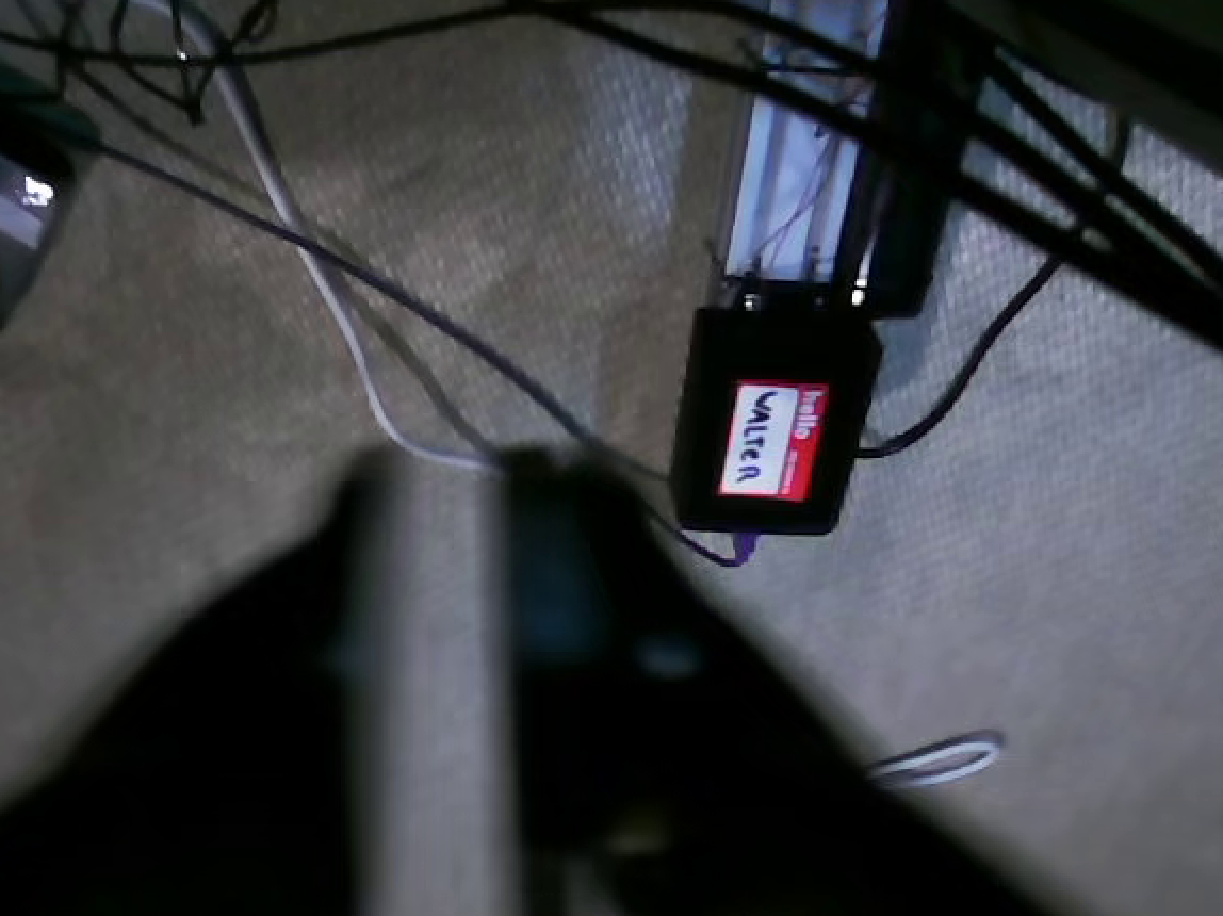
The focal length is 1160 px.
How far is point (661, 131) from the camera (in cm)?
66.2
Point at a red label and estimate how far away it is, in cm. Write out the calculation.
Position in the image: (774, 437)
Opposite edges: (763, 499), (784, 382)
Span in pixels = sqrt((784 - 763)**2 + (499 - 382)**2) = 119 px
Actual span ~ 7.3 cm
Depth = focal length * actual span / span in pixels = 1160 * 7.3 / 119 = 71.2 cm
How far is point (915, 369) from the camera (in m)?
0.773
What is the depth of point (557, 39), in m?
0.637
